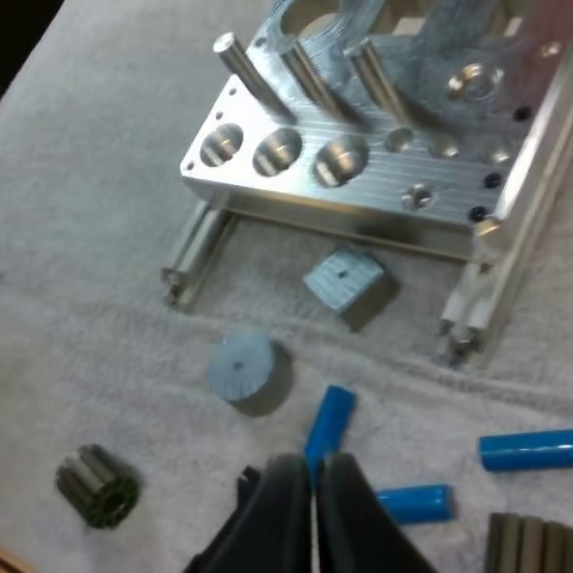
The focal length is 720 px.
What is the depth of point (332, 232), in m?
0.483
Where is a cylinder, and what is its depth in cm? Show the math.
Pixel: (330, 418)
Endpoints: (310, 429), (340, 440)
Size in pixels = √((340 − 310)² + (440 − 429)²) = 32 px
Physical size ≈ 1.9 cm
Depth = focal length × physical size ÷ size in pixels = 720 × 1.9 ÷ 32 = 42.8 cm
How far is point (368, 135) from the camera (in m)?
0.460
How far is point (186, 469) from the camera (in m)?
0.478
